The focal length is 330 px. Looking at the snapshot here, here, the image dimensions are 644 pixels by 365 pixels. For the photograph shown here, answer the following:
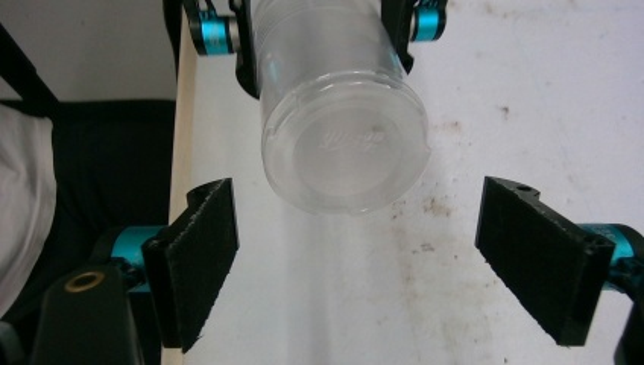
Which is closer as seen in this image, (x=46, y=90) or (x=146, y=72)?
(x=46, y=90)

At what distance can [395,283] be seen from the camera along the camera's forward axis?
0.220 m

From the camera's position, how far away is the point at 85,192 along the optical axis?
342 millimetres

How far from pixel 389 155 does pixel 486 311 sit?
0.562 feet

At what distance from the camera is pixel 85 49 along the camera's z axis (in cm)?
100.4

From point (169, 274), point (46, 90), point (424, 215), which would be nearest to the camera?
point (169, 274)

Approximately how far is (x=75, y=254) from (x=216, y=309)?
0.688 feet

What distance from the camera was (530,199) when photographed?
0.084m

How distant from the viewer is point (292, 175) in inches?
4.16

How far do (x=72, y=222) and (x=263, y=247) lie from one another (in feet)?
0.783

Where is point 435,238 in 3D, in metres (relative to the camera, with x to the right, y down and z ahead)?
(0.081, 0.040, 0.235)

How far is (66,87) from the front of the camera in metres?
0.952

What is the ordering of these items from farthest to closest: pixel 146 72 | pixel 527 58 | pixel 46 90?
1. pixel 146 72
2. pixel 46 90
3. pixel 527 58

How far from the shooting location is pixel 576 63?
31.1 centimetres

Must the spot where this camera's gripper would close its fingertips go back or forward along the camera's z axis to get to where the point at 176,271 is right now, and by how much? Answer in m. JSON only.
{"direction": "back", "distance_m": 0.045}

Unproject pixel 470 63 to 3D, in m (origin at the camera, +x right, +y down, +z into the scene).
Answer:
(0.135, -0.108, 0.300)

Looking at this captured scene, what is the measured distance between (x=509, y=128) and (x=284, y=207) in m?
0.199

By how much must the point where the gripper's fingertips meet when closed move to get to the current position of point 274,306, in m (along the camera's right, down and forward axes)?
(-0.039, 0.072, 0.097)

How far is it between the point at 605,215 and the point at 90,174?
0.477 metres

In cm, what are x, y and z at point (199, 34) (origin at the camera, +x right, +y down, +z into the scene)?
(-4.7, -5.7, 12.6)

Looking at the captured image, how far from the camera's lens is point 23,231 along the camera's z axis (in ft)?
0.990

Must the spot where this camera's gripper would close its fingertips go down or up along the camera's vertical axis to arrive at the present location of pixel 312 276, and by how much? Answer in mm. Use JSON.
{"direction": "down", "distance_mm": 55}

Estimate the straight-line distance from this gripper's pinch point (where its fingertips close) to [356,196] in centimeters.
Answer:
0.4

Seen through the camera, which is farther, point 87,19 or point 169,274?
point 87,19

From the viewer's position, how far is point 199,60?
276 millimetres

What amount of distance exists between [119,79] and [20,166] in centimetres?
76.7

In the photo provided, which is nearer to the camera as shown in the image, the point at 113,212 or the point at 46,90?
the point at 113,212
